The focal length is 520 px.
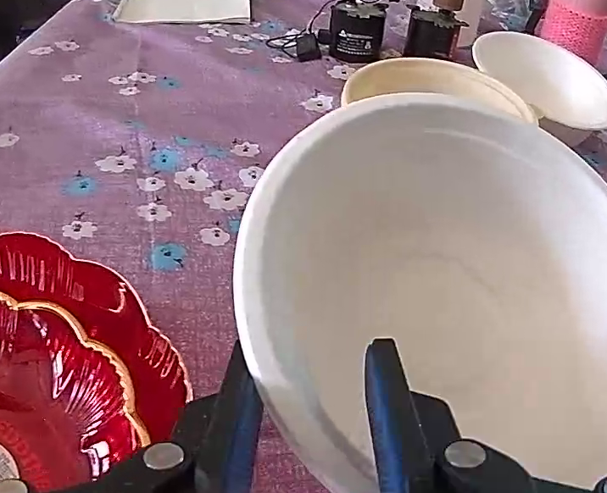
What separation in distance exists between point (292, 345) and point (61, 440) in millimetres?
134

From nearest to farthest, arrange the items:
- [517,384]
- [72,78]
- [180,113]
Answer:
[517,384]
[180,113]
[72,78]

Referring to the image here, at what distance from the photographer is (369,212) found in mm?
154

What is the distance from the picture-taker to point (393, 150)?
6.10 inches

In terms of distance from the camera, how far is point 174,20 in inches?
22.68

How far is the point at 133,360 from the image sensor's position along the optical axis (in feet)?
0.621

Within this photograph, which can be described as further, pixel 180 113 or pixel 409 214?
pixel 180 113

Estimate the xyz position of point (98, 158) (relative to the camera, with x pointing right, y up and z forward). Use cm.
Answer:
(-14.6, 6.1, 34.6)

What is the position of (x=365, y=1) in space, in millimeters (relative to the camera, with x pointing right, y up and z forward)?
(66, 261, 509)

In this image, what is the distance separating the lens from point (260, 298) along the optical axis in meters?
0.114

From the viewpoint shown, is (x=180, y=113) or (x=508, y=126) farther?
(x=180, y=113)

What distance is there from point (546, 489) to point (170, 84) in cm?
44.7

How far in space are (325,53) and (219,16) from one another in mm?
156

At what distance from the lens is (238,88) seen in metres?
0.447

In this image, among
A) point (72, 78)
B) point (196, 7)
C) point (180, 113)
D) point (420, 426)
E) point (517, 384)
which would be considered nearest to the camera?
point (420, 426)

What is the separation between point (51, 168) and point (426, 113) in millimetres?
280

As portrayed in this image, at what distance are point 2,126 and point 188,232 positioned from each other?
0.198 meters

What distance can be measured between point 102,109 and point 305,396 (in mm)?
351

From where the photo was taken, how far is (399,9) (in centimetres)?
52.7

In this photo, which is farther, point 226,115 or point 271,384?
point 226,115

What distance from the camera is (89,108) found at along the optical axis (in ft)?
1.259

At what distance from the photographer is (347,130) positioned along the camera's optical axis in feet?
0.474

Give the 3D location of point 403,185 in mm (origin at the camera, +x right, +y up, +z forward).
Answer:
(31, 19, 160)
